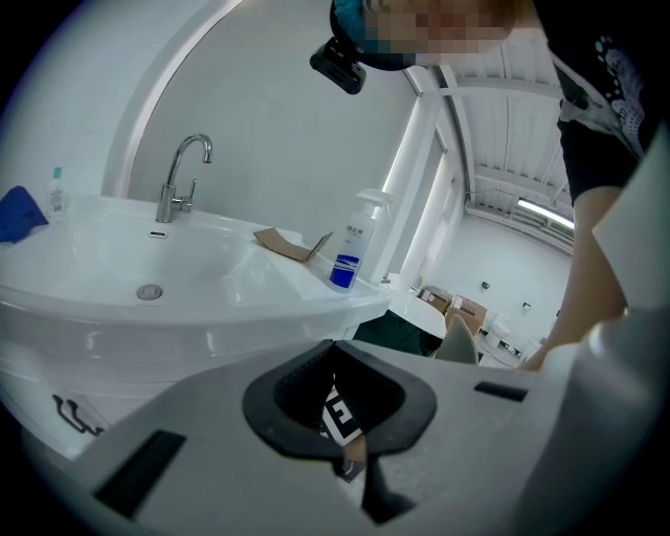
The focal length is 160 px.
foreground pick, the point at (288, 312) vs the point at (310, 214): the point at (288, 312)
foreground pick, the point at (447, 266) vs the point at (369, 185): the point at (369, 185)
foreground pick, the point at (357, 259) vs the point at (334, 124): the point at (357, 259)
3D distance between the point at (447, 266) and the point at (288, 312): 3780 mm
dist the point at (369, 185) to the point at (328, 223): 422 mm
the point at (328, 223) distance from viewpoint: 943 mm
